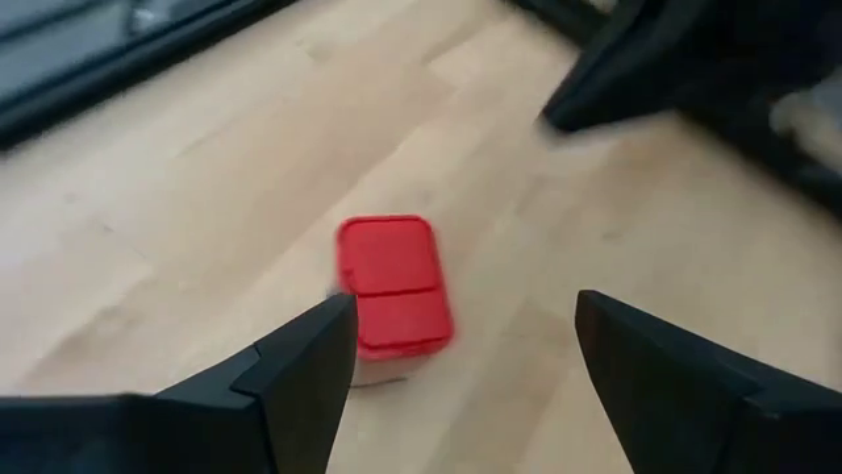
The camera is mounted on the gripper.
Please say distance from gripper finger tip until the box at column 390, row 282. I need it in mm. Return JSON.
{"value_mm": 79}
